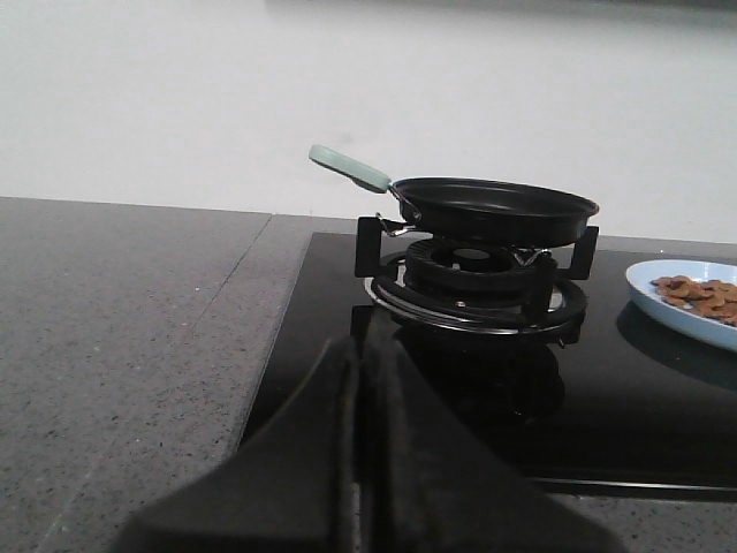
Give the depth of the spot at 138,146 relative to the camera.
(A) 714 mm
(B) 1546 mm
(C) 3348 mm
(D) 7252 mm
A
Give the depth of the spot at 340,479 relative to the camera.
(A) 72 mm
(B) 131 mm
(C) 238 mm
(D) 40 mm
A
Give the depth of the spot at 356,452 relative to the camera.
(A) 98 mm
(B) 142 mm
A
Give the depth of the spot at 266,409 relative to the camera.
(A) 611 mm
(B) 294 mm
(C) 142 mm
B
Give the depth of the spot at 141,478 relative to the camera.
(A) 670 mm
(B) 1109 mm
(C) 405 mm
(D) 245 mm
D
